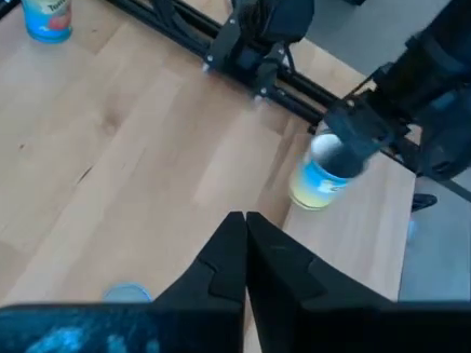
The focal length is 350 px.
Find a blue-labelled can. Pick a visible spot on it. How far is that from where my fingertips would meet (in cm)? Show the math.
Where the fingertips would meet: pixel (240, 231), depth ≈ 10.9 cm
Blue-labelled can: pixel (331, 166), depth ≈ 39.6 cm
Forward = object depth - fingertip depth = 39.6 - 10.9 = 28.7 cm
Right of the fingertips ≈ 13.0 cm
Down from the fingertips ≈ -2.4 cm
Distance = sqrt(forward^2 + right^2 + down^2) = sqrt(28.7^2 + 13.0^2 + (-2.4)^2) = 31.6 cm
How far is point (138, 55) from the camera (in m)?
0.576
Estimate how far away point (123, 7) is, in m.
0.596
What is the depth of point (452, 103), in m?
0.295
